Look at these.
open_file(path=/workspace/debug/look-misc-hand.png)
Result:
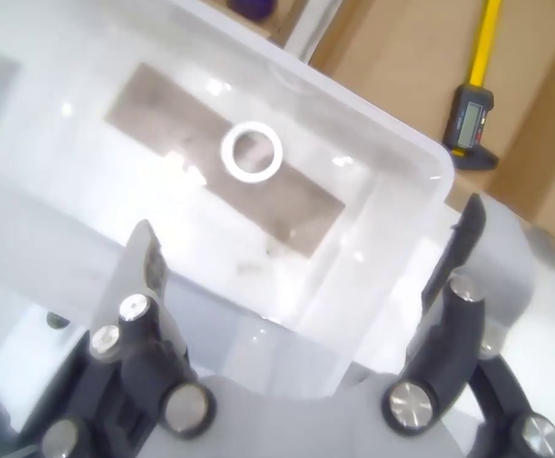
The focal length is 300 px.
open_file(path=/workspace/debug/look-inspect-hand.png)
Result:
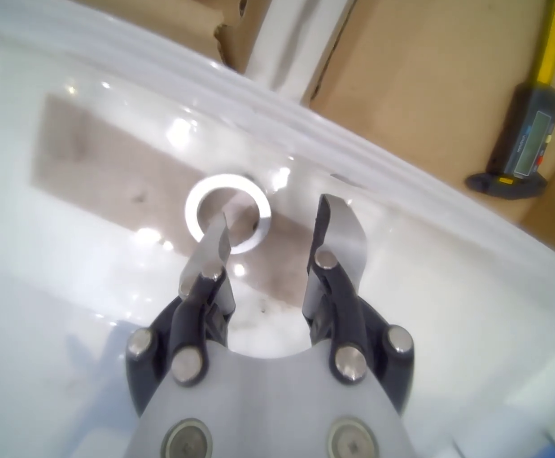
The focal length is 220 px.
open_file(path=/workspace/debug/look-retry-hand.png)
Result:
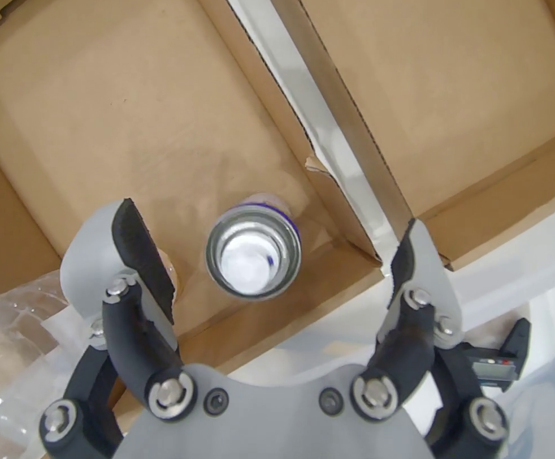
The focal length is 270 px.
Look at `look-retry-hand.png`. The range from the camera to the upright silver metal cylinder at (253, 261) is 10.5 centimeters.
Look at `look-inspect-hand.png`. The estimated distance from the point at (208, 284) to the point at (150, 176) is 8.8 centimeters.
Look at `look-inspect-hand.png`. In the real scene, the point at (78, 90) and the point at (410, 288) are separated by 26.9 centimeters, point to point.
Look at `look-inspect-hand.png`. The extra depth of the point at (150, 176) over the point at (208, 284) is 4.8 centimeters.
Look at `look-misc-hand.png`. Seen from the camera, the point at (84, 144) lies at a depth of 25.7 centimeters.
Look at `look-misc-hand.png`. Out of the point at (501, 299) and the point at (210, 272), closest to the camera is the point at (501, 299).
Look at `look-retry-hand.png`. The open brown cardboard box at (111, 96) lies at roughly 18.9 centimeters from the camera.
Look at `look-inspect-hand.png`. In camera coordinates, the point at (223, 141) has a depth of 12.4 centimeters.
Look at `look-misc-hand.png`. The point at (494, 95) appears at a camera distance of 25.7 centimeters.
